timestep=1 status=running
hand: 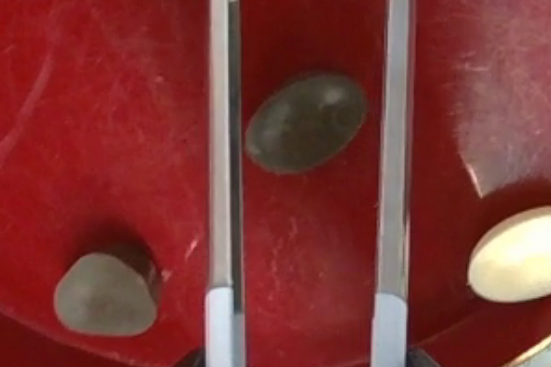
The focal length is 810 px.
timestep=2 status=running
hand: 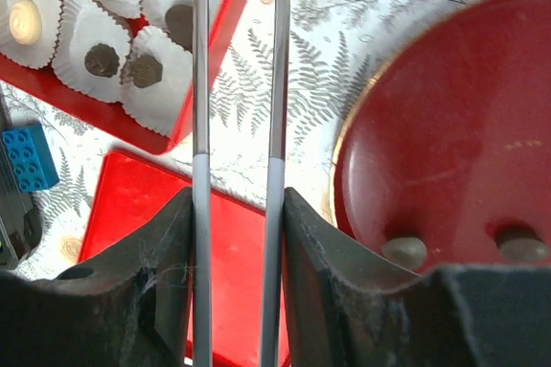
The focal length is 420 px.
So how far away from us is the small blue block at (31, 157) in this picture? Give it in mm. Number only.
399
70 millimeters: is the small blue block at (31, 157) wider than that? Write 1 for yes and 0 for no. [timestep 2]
0
